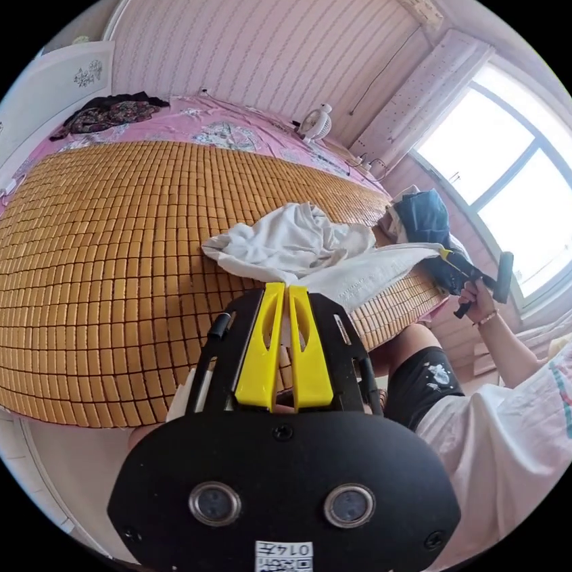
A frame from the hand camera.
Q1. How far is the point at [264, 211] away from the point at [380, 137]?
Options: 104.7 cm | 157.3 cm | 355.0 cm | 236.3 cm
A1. 236.3 cm

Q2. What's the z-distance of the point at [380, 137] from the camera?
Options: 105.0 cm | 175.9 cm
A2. 175.9 cm

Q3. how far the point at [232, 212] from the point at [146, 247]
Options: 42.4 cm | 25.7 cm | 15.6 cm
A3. 25.7 cm

